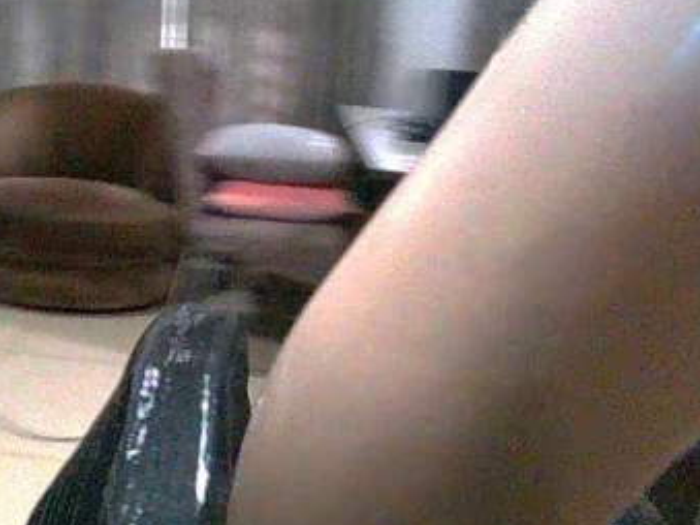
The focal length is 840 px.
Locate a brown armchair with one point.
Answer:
[48,199]

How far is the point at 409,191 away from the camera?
0.232 ft

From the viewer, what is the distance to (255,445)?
2.42 inches

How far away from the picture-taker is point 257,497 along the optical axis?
0.060 meters

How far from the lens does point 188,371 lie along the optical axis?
0.235 feet
